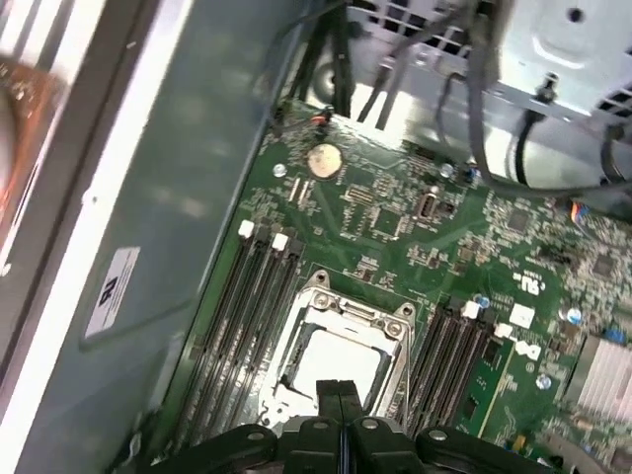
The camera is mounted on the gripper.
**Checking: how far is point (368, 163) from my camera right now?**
238 millimeters

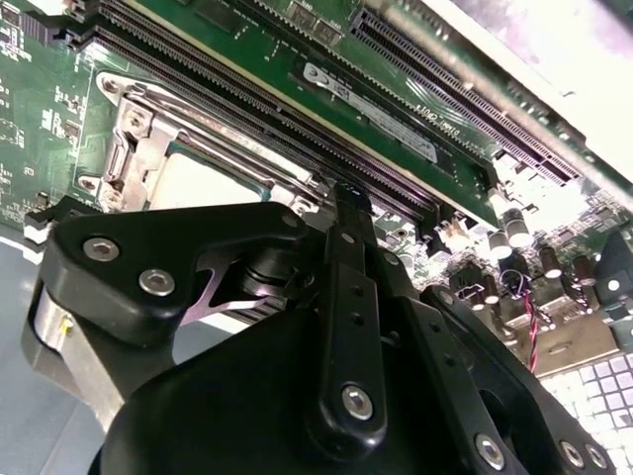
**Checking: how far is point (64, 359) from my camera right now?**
78 millimeters

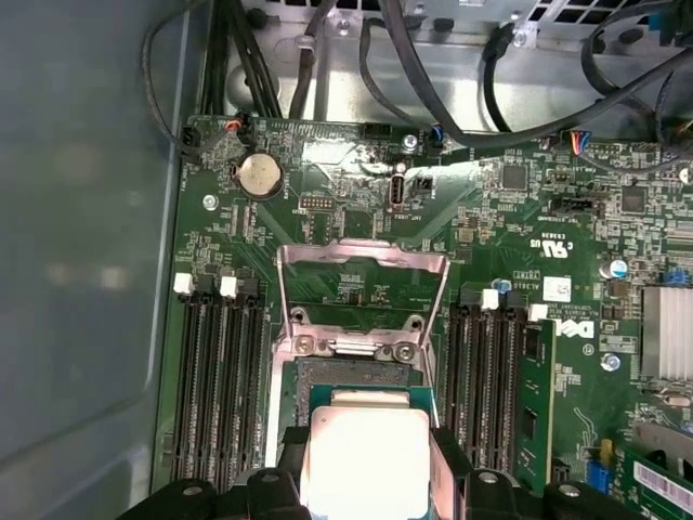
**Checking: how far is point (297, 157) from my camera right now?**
209 millimeters

